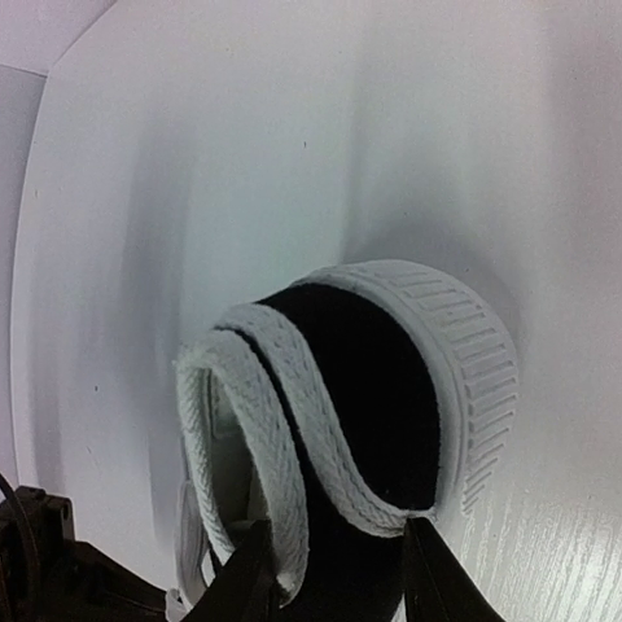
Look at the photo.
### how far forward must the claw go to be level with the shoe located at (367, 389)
0.6 in

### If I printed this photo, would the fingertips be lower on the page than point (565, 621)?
no

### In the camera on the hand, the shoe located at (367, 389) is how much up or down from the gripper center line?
1.3 in up

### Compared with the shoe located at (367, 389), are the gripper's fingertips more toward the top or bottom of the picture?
bottom

